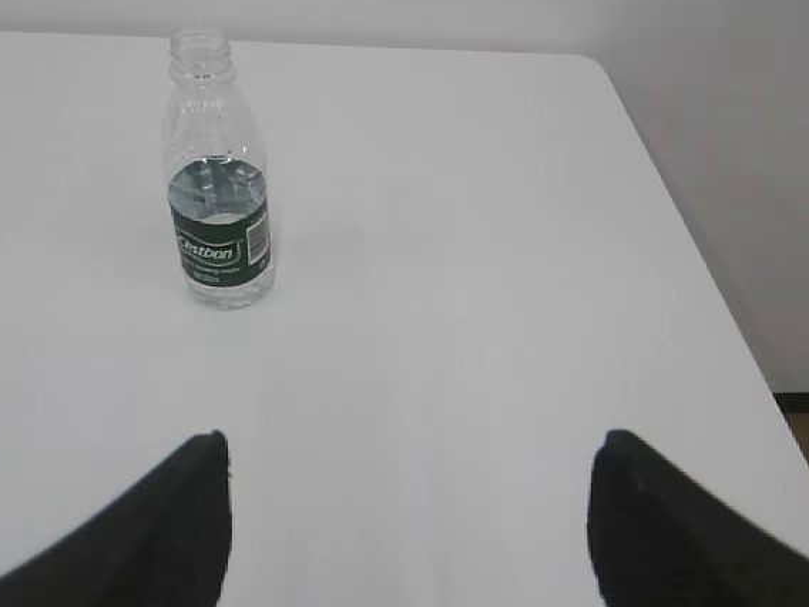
1. width of the bottle located at (215, 160)? No need to be exact. Reply in plain English.
Approximately 54 millimeters.
2. How far does the bottle located at (215, 160) lie from the point of view of this shot? No need to be exact. Reply in plain English.
Approximately 378 millimeters.
3. Let me know the length of the bottle located at (215, 160). No need to be exact. Reply in plain English.
Somewhere around 161 millimeters.
